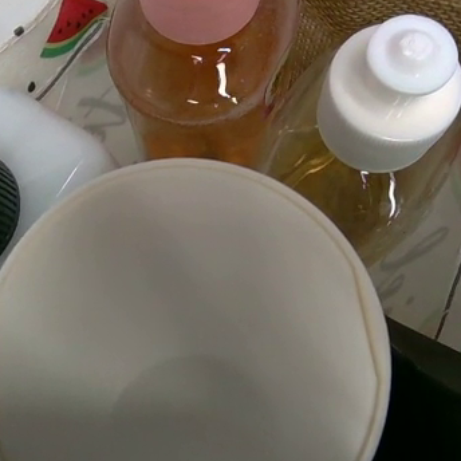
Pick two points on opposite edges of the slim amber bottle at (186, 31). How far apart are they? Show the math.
Actual span ≈ 4.8 cm
Edge pixels: (111, 27), (290, 38)
Apparent span = √((290 - 111)² + (38 - 27)²) = 179 px
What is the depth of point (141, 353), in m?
0.077
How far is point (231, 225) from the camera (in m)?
0.082
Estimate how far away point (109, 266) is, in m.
0.081
